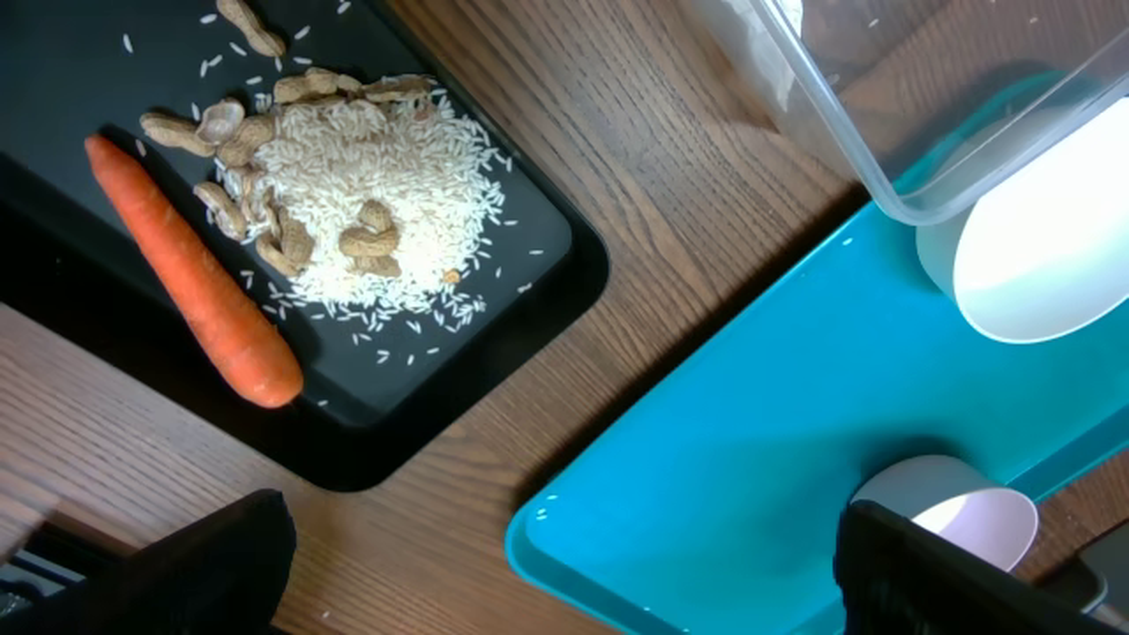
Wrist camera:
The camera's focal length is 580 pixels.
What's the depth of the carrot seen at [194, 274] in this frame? 245 mm
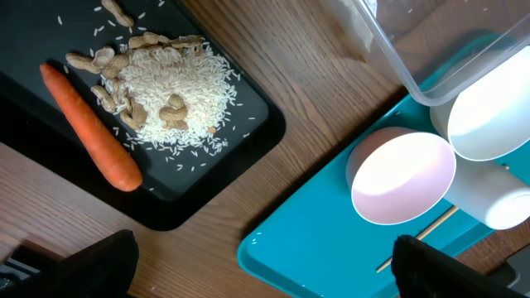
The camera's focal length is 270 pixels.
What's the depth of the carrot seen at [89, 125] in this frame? 245 mm
